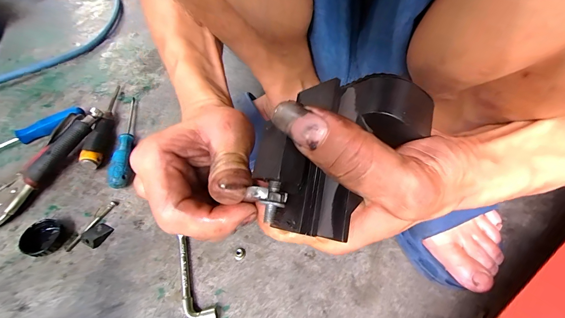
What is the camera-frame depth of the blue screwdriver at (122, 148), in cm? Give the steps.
Edges: (133, 97), (126, 186)
True size across the view ≈ 14.5 cm
Size in the image = √((133 − 126)² + (186 − 97)²) = 89 px
Focal length ≈ 270 px
Distance from the camera = focal length × true size / size in the image = 270 × 14.5 / 89 = 44.0 cm
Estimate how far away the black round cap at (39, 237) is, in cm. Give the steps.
Edges: (19, 240), (63, 240)
True size across the view ≈ 5.5 cm
Size in the image = 63 − 19 = 44 px
Distance from the camera = focal length × true size / size in the image = 270 × 5.5 / 44 = 33.8 cm
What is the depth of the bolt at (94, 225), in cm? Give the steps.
Edges: (68, 251), (118, 201)
True size across the view ≈ 9.4 cm
Size in the image = √((118 − 68)² + (251 − 201)²) = 71 px
Distance from the camera = focal length × true size / size in the image = 270 × 9.4 / 71 = 35.7 cm
